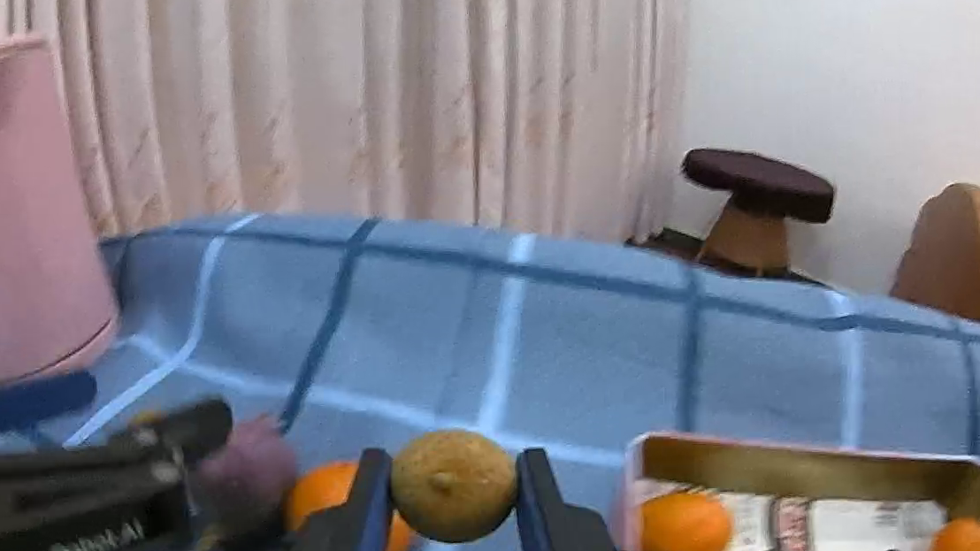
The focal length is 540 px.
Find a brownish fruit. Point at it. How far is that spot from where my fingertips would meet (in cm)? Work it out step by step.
Where the fingertips would meet: at (453, 479), depth ≈ 12.9 cm
Brownish fruit: at (455, 485), depth ≈ 10.8 cm
Forward = object depth - fingertip depth = 10.8 - 12.9 = -2.1 cm
Right of the fingertips ≈ 0.0 cm
Down from the fingertips ≈ -0.5 cm
Straight-line distance = √(forward² + right² + down²) = √((-2.1)² + 0.0² + (-0.5)²) = 2.2 cm
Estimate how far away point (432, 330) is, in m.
0.310
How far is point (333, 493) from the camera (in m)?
0.187
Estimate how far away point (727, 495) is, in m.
0.210
